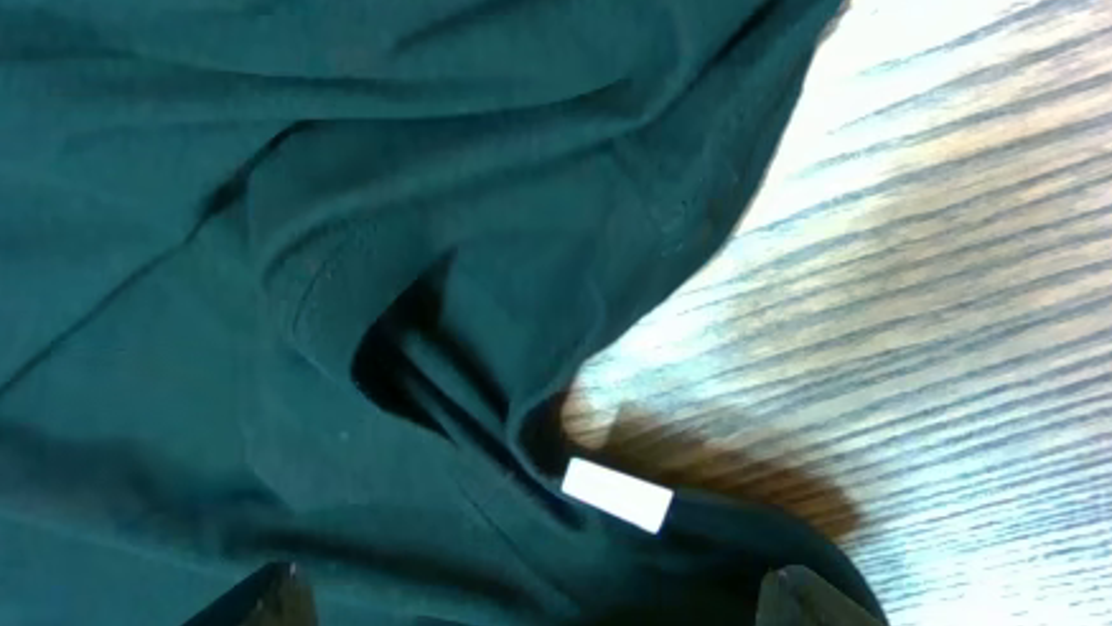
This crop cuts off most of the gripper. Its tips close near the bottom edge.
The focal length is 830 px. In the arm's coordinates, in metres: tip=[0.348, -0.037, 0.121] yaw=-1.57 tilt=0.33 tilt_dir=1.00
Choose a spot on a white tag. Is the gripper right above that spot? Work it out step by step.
White tag: at (627, 497)
Spot straight below the gripper: (672, 323)
Gap right in the image: about -0.009 m
Gap up in the image: about -0.048 m
Image right, in the arm's axes = (cos(yaw), sin(yaw)) = (cos(-1.57), sin(-1.57)) = (0.001, -1.000)
Image up, in the arm's axes = (-sin(yaw), cos(yaw)) = (1.000, 0.001)
Move = gap right * image right + gap up * image up = -0.009 * (0.001, -1.000) + (-0.048) * (1.000, 0.001) = (-0.048, 0.009) m
Target = tip + move = (0.348, -0.037) + (-0.048, 0.009) = (0.300, -0.028) m
Distance to move = sqrt((-0.048)^2 + 0.009^2) = 0.049 m
Lined up (within 0.02 m)? 0.049 >= 0.02, so no
